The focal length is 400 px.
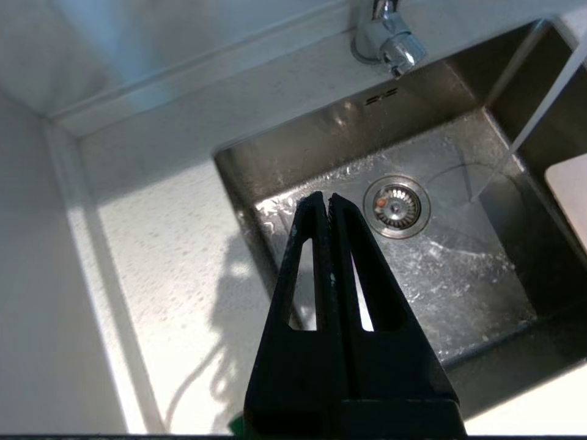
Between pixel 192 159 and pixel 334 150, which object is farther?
pixel 334 150

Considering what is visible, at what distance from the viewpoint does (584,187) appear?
42.0 centimetres

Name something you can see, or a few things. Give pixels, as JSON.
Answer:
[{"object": "counter", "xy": [170, 244]}, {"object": "sink", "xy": [243, 176]}]

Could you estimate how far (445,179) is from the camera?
2.289ft

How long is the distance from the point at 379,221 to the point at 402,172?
4.10 inches

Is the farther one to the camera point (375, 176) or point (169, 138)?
point (375, 176)

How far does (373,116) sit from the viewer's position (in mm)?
592

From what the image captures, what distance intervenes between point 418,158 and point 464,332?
30.2 cm

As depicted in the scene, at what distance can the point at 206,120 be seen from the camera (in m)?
0.52

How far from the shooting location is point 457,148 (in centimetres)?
71.2

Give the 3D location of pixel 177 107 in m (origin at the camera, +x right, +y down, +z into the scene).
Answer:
(-0.151, -0.147, 0.523)

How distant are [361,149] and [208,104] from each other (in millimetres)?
275

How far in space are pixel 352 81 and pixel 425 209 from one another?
27.1 centimetres

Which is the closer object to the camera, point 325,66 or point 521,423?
point 521,423

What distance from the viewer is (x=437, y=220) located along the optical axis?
2.227 ft

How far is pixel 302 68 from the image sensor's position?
533mm

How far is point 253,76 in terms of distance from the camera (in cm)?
53.2

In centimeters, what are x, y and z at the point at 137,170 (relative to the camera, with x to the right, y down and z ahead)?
(-19.6, -6.2, 50.3)
